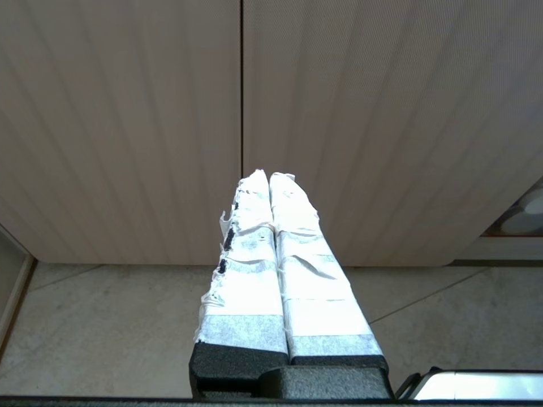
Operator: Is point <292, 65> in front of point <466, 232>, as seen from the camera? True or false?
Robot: true
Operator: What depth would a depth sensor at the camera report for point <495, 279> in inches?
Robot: 32.8 in
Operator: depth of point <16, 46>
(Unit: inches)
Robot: 13.2 in
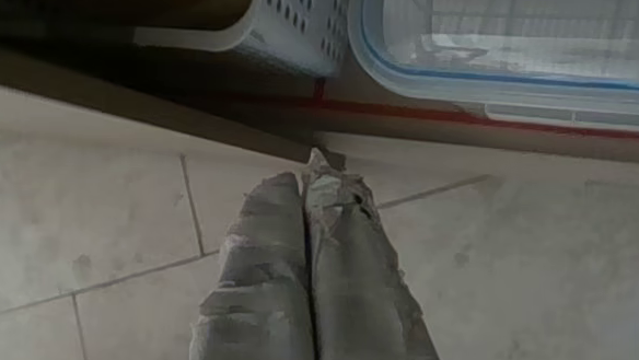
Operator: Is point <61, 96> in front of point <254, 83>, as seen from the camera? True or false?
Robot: true
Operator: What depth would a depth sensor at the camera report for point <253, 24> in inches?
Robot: 17.5 in
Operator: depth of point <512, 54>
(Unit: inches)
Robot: 14.2 in
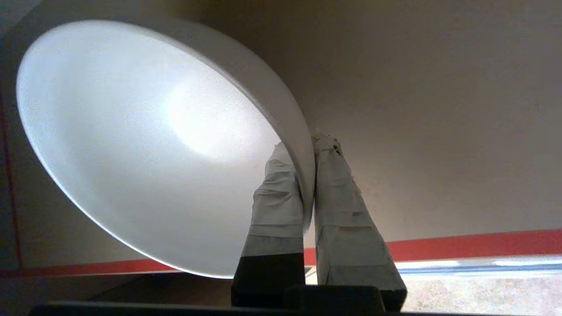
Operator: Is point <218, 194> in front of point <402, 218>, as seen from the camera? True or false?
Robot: false
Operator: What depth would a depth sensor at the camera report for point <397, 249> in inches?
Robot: 5.1 in
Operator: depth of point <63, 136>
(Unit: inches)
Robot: 5.0 in
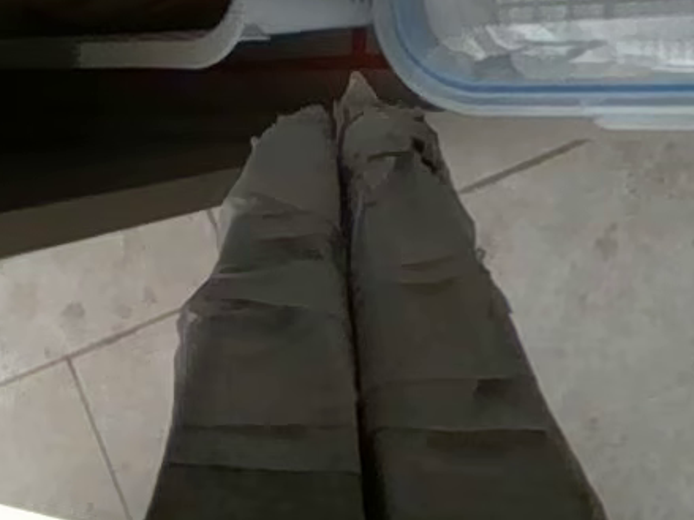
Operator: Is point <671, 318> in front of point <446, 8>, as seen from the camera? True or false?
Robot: false
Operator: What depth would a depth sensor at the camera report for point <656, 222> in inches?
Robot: 25.2 in
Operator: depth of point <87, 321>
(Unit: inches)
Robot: 33.3 in
